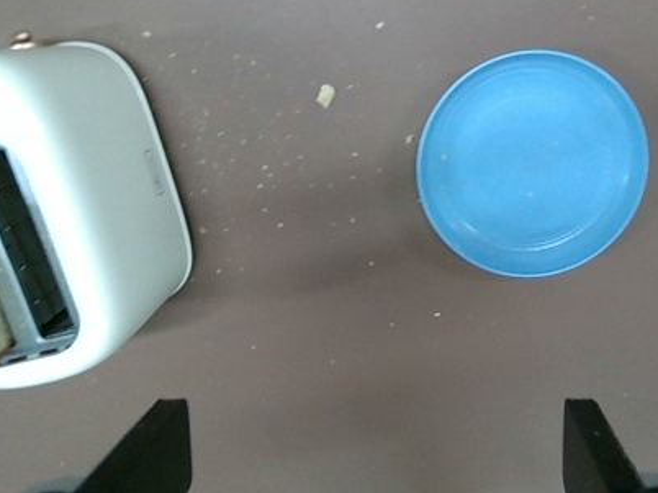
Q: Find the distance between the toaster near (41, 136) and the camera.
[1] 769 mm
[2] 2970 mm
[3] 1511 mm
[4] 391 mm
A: [4]
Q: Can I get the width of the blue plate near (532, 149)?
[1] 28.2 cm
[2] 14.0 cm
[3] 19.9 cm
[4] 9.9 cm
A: [3]
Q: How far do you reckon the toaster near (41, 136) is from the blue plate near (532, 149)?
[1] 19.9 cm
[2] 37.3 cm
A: [2]
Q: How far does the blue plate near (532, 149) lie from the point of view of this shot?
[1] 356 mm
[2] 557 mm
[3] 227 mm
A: [2]
